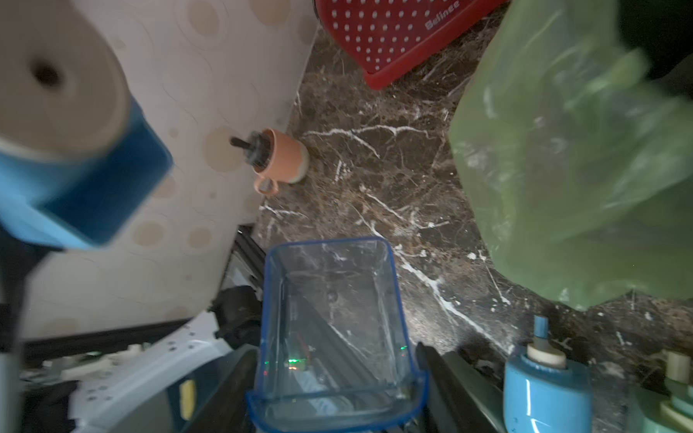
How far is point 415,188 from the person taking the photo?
1.274 ft

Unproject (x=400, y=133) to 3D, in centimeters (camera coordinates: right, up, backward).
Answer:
(8.6, 12.3, -41.8)

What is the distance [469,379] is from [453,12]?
409mm

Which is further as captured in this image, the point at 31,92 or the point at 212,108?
the point at 212,108

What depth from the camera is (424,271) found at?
0.365 meters

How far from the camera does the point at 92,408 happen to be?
332mm

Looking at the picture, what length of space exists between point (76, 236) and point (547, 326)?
371 mm

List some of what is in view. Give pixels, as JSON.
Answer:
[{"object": "clear tray", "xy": [335, 325]}]

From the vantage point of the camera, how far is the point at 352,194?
1.531 ft

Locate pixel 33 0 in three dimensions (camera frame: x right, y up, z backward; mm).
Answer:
(-90, 58, -71)

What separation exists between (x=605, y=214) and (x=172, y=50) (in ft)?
2.171

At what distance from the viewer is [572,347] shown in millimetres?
261

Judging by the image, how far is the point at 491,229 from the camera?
161 mm

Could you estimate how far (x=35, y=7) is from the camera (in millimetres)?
72

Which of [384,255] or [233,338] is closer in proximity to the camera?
[384,255]

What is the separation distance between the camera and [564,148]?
9.8 centimetres

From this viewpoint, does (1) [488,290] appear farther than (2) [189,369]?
No

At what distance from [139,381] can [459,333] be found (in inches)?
17.38
